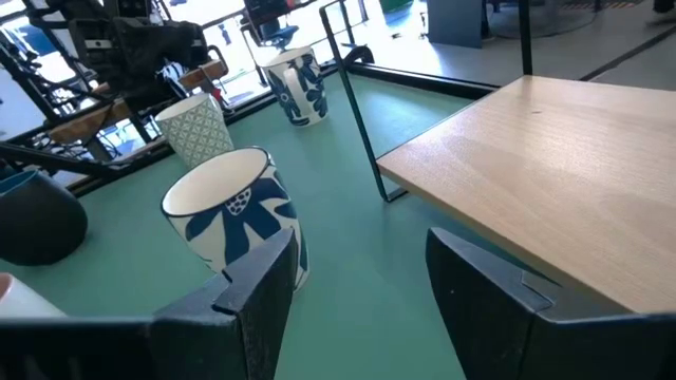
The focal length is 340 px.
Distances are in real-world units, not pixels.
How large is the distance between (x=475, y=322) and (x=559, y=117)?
0.28 metres

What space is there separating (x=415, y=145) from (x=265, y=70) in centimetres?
30.0

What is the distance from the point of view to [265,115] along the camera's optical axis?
683mm

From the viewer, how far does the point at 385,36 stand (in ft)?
13.12

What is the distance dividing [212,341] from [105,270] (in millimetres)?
427

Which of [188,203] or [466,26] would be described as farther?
[466,26]

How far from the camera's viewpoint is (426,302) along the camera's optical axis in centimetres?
23.5

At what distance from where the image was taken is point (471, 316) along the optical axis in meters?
0.08

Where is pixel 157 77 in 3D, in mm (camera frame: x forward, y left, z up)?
(562, 301, 189)

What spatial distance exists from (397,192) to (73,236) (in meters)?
0.43

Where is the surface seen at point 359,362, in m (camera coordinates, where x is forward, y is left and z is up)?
(0.213, -0.013, -0.108)

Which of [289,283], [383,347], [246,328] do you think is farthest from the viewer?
[383,347]

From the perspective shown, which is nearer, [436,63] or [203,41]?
[203,41]

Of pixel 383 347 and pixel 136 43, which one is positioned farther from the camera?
pixel 136 43

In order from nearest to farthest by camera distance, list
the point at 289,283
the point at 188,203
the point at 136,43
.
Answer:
the point at 289,283 < the point at 188,203 < the point at 136,43

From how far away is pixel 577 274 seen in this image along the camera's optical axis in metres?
0.17

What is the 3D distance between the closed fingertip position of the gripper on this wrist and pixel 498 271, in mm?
41

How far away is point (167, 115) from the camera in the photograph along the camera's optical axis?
0.52 m

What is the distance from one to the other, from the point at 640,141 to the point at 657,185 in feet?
0.16

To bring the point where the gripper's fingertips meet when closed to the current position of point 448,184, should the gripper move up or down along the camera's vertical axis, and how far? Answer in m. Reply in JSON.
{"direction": "up", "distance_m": 0.024}

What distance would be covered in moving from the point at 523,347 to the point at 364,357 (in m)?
0.17

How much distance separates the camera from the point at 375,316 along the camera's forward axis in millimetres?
237

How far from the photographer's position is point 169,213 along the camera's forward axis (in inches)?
8.94

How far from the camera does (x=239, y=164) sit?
273mm

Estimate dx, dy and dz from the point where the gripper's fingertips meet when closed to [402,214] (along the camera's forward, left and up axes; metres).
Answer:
(0.209, -0.049, -0.003)

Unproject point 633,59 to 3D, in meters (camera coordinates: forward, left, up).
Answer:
(2.112, -1.841, 0.824)

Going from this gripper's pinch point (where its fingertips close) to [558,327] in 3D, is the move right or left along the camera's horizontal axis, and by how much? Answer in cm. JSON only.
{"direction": "right", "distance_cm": 2.5}
